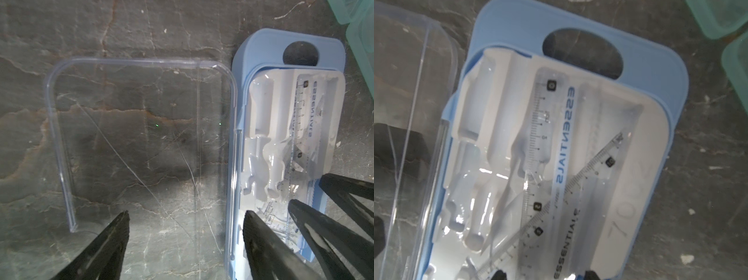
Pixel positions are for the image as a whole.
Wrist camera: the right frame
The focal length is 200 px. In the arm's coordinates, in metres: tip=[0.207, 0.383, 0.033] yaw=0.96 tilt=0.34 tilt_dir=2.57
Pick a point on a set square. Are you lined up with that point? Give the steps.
Set square: pixel (581, 180)
Where the gripper would land: (548, 270)
Error right in the image ≈ 0.014 m
Error up in the image ≈ 0.046 m
Image right, in the arm's axes = (cos(yaw), sin(yaw)) = (cos(0.96), sin(0.96)) = (0.574, 0.819)
Image up, in the arm's axes = (-sin(yaw), cos(yaw)) = (-0.819, 0.574)
Move = error right × image right + error up × image up = 0.014 × (0.574, 0.819) + 0.046 × (-0.819, 0.574) = (-0.030, 0.038) m
Target = tip + move = (0.207, 0.383) + (-0.030, 0.038) = (0.177, 0.421) m
Length of the move = √((-0.030)² + 0.038²) = 0.048 m
Lined up (within 0.02 m)? 0.048 ≥ 0.02, so no
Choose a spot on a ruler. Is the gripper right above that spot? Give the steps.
Ruler: pixel (550, 138)
Where the gripper would land: (548, 270)
Error right in the image ≈ 0.000 m
Error up in the image ≈ 0.063 m
Image right, in the arm's axes = (cos(yaw), sin(yaw)) = (cos(0.96), sin(0.96)) = (0.574, 0.819)
Image up, in the arm's axes = (-sin(yaw), cos(yaw)) = (-0.819, 0.574)
Move = error right × image right + error up × image up = 0.000 × (0.574, 0.819) + 0.063 × (-0.819, 0.574) = (-0.052, 0.036) m
Target = tip + move = (0.207, 0.383) + (-0.052, 0.036) = (0.155, 0.419) m
Length of the move = √((-0.052)² + 0.036²) = 0.063 m
Lined up (within 0.02 m)? 0.063 ≥ 0.02, so no
